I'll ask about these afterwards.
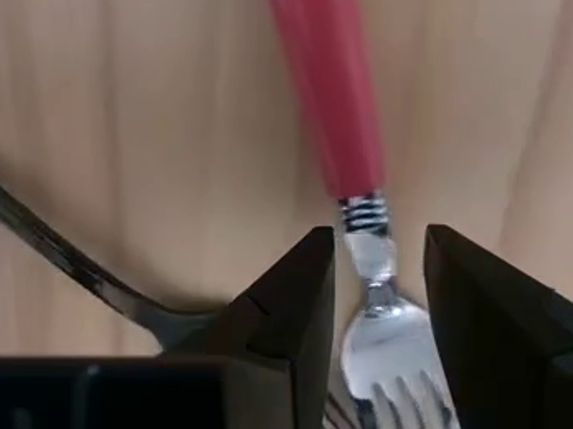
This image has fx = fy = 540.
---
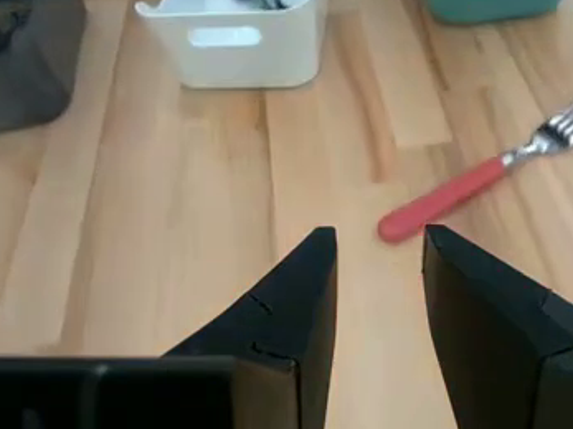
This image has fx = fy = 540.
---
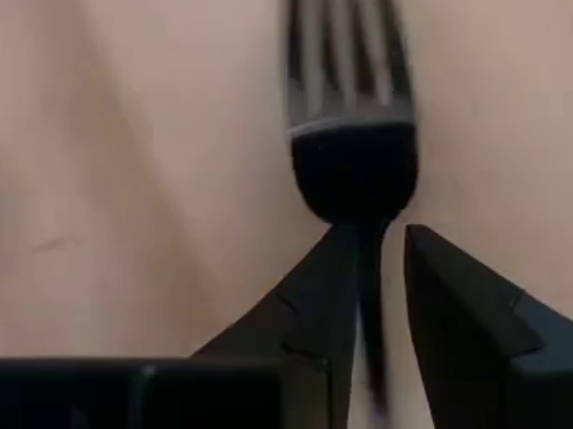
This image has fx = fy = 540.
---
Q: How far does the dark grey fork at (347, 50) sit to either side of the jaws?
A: left by 8 mm
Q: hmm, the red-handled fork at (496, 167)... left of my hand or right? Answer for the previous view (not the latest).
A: right
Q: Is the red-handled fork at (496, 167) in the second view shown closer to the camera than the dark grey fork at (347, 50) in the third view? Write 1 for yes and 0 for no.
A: 0
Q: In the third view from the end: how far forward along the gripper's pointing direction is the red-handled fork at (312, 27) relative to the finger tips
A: 8 mm
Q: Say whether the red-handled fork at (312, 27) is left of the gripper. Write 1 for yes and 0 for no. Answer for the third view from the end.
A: 1
